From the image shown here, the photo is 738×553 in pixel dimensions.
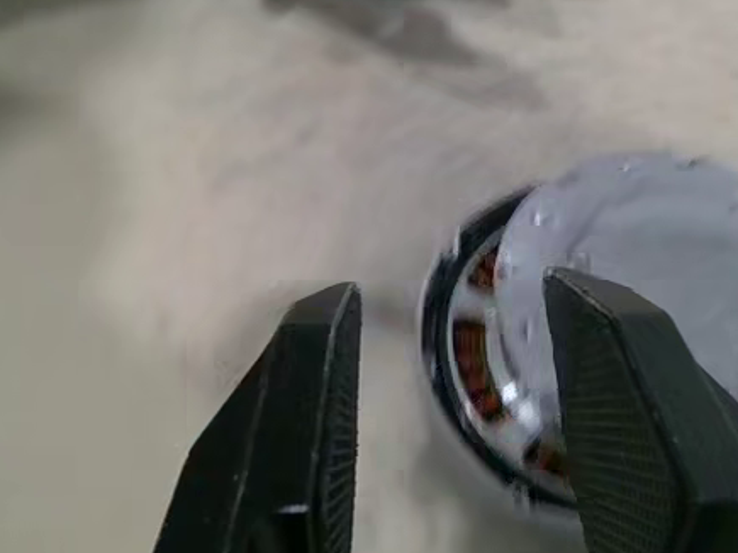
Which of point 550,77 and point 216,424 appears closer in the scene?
point 216,424

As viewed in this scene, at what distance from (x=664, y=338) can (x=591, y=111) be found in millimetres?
190

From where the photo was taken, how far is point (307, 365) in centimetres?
7.4

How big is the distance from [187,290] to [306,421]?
15.2 centimetres

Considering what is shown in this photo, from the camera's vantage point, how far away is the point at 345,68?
25.6 centimetres

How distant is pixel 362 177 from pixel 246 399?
16.6 centimetres

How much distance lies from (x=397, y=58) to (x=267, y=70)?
0.051 m

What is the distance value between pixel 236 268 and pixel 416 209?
2.42 inches

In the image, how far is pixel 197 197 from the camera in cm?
22.9

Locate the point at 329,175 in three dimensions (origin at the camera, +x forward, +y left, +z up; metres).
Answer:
(0.231, 0.013, 0.035)

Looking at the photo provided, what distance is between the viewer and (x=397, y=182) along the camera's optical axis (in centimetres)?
22.9

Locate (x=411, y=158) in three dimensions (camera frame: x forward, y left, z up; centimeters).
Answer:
(23.4, -1.5, 4.1)

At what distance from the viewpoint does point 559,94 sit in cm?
24.7

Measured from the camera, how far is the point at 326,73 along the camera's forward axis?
0.836ft

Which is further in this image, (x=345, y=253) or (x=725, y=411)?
(x=345, y=253)

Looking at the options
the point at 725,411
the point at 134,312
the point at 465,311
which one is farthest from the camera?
the point at 134,312

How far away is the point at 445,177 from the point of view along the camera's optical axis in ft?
0.750

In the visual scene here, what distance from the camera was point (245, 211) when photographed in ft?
0.739

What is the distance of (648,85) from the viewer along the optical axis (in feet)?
0.816

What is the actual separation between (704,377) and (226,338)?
15.6cm

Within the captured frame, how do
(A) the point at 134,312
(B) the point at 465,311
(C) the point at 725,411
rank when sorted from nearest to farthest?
(C) the point at 725,411
(B) the point at 465,311
(A) the point at 134,312

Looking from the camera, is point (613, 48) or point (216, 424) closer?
point (216, 424)

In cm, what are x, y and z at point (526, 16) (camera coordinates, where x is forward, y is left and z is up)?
(26.8, -6.5, 10.7)
